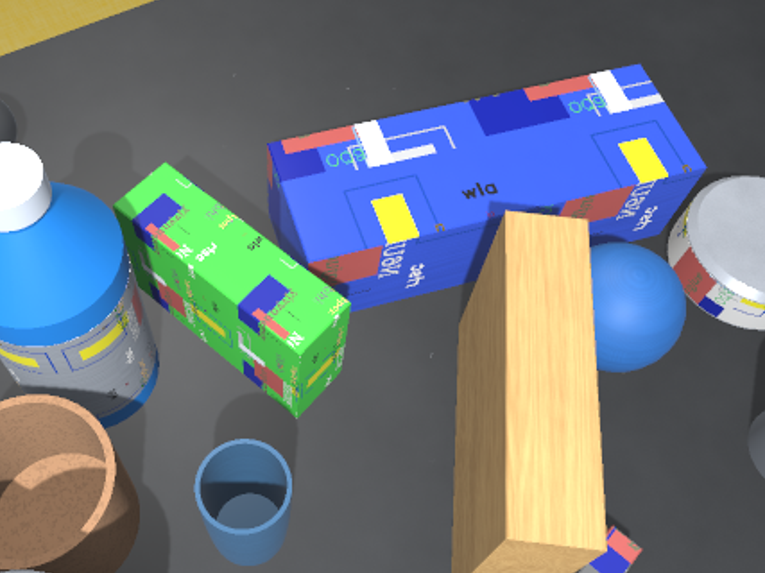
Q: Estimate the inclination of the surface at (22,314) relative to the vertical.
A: 34 degrees
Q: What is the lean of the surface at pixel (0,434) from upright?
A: 0 degrees
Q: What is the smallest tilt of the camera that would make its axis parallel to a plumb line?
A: 30 degrees
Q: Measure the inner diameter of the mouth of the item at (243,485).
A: 3.6 centimeters
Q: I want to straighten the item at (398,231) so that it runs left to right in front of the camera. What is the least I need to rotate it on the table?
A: 19 degrees
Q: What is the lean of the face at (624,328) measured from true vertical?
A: 41 degrees
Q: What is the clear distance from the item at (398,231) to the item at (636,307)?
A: 1.7 centimeters
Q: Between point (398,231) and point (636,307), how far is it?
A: 11.8 centimeters
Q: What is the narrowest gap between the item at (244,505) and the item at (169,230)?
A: 4.0 centimeters
